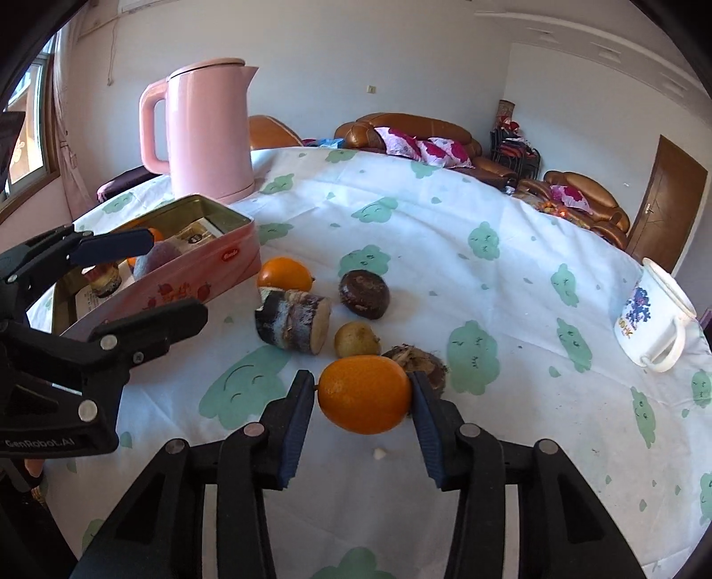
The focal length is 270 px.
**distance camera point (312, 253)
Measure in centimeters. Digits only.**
25.9

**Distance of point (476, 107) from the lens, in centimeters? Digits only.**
289.0

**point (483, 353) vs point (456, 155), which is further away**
point (456, 155)

